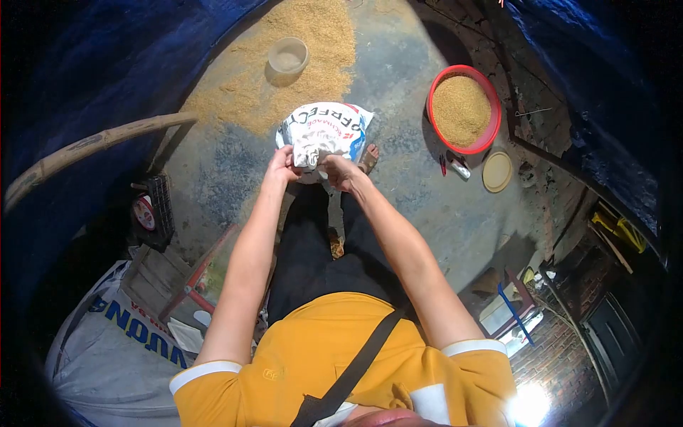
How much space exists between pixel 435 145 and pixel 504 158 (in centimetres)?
54.4

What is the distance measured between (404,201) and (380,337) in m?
1.045

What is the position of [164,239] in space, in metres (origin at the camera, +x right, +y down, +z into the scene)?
(-1.238, 0.191, 1.168)

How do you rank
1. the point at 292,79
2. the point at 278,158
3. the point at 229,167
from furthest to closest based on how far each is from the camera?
the point at 229,167
the point at 292,79
the point at 278,158

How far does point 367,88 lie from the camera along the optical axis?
925mm

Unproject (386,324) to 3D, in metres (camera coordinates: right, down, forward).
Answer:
(0.065, 0.154, 0.269)

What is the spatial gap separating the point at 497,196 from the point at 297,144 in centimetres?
140.2

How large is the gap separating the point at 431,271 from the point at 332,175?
311mm

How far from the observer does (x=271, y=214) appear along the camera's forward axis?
0.394 meters

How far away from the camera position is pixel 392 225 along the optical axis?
36.9 cm

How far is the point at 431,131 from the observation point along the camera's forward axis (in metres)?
1.041

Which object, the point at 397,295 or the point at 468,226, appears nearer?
the point at 397,295

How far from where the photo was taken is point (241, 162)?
3.522 ft

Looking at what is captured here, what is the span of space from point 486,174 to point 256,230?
133.8 centimetres

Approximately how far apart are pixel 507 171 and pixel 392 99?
0.910 m

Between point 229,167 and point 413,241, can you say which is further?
point 229,167

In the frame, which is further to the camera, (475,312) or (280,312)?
(475,312)

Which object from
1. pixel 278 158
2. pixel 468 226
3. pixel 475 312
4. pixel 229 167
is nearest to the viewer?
pixel 278 158

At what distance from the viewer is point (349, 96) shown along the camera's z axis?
0.946m

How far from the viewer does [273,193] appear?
422 mm

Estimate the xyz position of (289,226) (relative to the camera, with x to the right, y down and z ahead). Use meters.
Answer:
(-0.166, 0.047, 0.714)

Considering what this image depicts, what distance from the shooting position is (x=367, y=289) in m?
0.401

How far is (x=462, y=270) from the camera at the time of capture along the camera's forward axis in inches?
57.52
